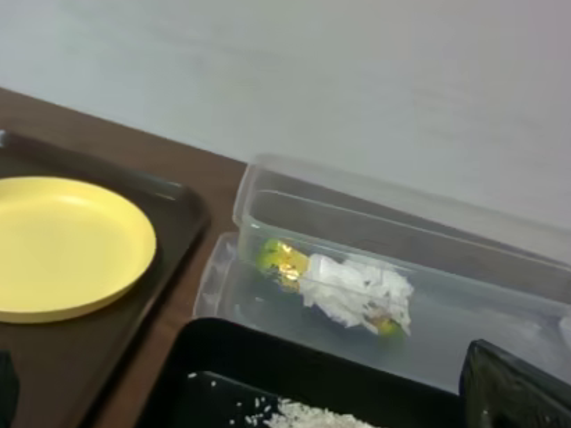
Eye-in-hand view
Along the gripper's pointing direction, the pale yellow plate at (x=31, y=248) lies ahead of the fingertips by 10 in.
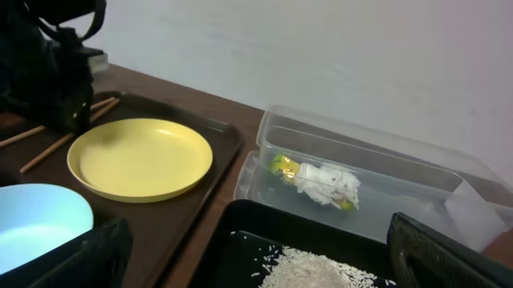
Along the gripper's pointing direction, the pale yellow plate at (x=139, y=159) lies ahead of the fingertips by 10 in.
